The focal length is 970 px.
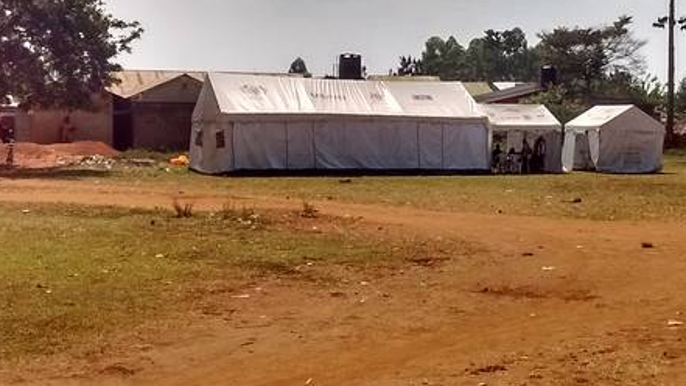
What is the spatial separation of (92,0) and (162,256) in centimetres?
2743

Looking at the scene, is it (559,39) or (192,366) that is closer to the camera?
(192,366)

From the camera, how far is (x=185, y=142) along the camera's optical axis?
175 feet

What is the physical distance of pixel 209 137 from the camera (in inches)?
1360

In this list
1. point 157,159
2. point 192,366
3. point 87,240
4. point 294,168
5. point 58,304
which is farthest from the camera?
point 157,159

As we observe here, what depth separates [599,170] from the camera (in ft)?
119

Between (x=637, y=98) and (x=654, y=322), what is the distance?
55410 millimetres

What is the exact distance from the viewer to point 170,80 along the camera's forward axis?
177ft

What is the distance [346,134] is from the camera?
1389 inches

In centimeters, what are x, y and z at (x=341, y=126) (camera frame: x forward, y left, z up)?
(3520, 4, 239)

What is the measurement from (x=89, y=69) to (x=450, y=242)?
26.8 meters

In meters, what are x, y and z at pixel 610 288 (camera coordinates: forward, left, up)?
(11.64, -3.24, -1.17)

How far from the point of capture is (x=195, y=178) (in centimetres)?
3142

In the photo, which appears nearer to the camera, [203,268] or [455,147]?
[203,268]

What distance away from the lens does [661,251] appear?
14.7m

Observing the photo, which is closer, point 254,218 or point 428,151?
point 254,218

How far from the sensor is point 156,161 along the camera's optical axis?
40.4m

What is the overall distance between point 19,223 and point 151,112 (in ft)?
120

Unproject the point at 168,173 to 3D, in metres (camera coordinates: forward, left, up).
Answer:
(33.89, 5.88, 0.68)

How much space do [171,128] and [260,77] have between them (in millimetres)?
18333

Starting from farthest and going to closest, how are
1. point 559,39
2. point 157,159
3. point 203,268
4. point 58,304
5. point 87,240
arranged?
1. point 559,39
2. point 157,159
3. point 87,240
4. point 203,268
5. point 58,304

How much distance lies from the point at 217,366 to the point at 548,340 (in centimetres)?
300

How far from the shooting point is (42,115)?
194 feet
